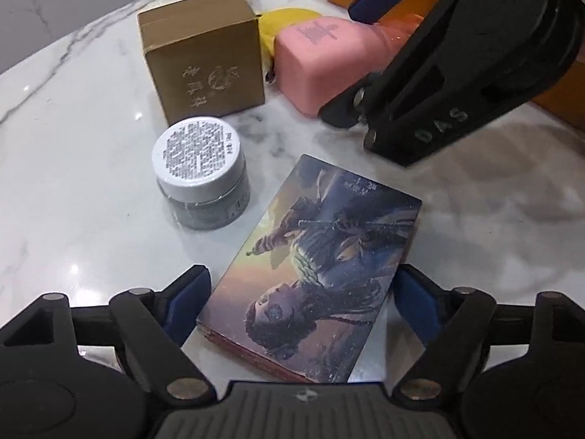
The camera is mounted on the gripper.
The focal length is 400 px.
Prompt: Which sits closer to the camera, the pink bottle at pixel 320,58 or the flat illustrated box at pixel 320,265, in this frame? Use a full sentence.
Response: Out of the pink bottle at pixel 320,58 and the flat illustrated box at pixel 320,265, closest to the camera is the flat illustrated box.

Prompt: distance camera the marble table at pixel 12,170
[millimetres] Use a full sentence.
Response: The distance from the camera to the marble table at pixel 12,170 comes out to 200 millimetres.

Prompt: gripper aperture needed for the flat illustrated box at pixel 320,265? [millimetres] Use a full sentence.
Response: The flat illustrated box at pixel 320,265 is roughly 55 millimetres across.

